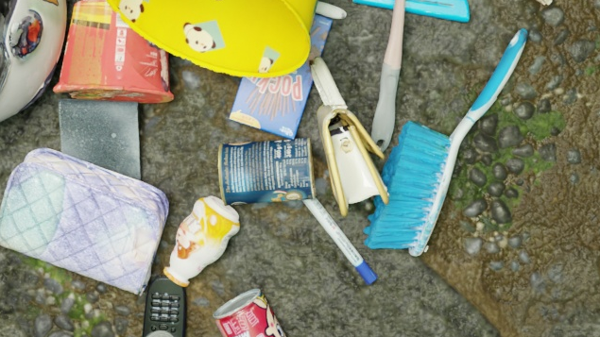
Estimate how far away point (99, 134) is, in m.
1.047
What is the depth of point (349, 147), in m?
0.967
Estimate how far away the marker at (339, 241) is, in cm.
107.2
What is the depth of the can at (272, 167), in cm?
104.1
